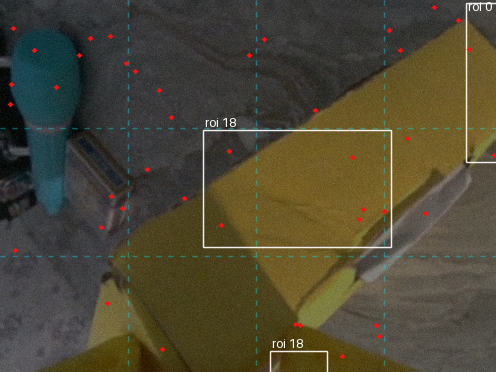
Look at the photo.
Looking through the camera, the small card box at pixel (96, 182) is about 37.7 cm away.
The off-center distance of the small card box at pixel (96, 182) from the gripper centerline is 8.7 cm left.
